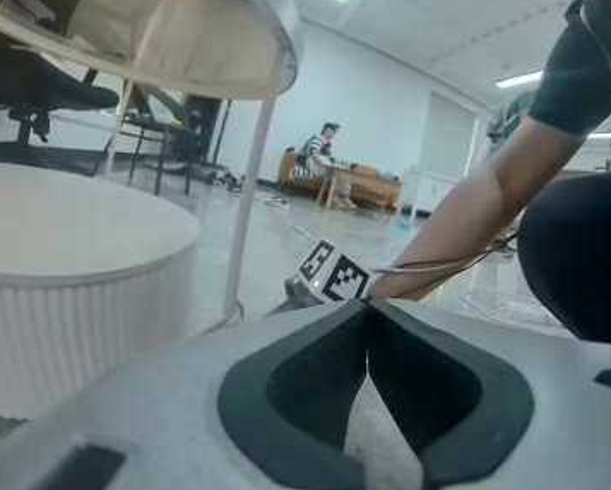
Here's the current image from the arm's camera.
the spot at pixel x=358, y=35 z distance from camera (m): 3.4
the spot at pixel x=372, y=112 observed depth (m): 4.0
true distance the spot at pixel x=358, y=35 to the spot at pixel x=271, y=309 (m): 4.7
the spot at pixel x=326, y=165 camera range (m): 3.1
